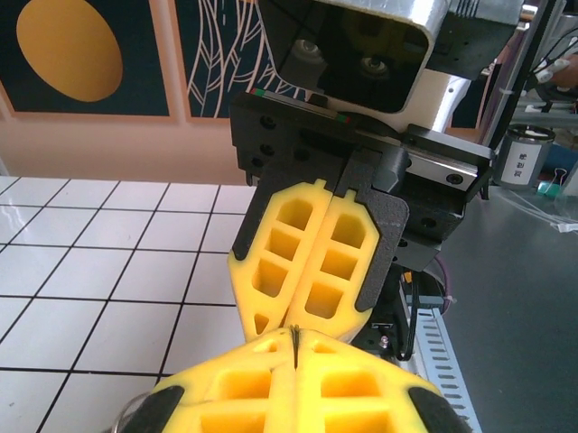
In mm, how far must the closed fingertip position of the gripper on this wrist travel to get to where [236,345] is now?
357

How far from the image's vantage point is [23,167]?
2.508ft

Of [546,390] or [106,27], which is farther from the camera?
[106,27]

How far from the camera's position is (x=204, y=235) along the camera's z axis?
22.90 inches

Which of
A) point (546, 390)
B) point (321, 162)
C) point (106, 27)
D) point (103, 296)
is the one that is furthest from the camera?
point (106, 27)

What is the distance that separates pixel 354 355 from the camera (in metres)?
0.076

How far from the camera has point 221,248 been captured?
559 millimetres

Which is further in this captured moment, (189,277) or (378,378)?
(189,277)

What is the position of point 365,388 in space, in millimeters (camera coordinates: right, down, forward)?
(16, 35, 72)

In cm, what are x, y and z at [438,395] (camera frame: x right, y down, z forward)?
(2.7, 3.1, 6.2)

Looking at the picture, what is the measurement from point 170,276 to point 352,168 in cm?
44.0

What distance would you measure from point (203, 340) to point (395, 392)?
0.404 m

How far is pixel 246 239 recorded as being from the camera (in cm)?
12.1

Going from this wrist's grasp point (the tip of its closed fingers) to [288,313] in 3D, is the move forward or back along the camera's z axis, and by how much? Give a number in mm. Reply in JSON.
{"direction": "forward", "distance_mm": 21}

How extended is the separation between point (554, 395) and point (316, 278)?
0.428 metres

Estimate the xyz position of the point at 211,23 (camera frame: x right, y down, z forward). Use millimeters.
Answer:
(-126, -326, 593)

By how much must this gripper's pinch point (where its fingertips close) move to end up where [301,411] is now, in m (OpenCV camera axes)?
(0.001, -0.002, -0.035)

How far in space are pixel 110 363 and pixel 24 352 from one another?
10.4cm

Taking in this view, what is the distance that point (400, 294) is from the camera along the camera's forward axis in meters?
0.484

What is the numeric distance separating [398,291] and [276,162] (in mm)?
401

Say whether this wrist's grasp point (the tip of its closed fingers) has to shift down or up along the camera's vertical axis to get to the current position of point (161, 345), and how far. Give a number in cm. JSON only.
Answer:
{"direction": "down", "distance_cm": 11.6}

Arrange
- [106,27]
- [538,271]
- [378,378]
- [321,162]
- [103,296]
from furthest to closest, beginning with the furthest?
[106,27], [538,271], [103,296], [321,162], [378,378]

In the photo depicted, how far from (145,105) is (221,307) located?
17.20 inches

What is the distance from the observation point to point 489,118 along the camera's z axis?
646 millimetres

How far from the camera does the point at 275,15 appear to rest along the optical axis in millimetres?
93

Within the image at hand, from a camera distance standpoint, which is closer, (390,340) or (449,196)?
(449,196)

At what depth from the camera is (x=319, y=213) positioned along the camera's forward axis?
12.1 cm
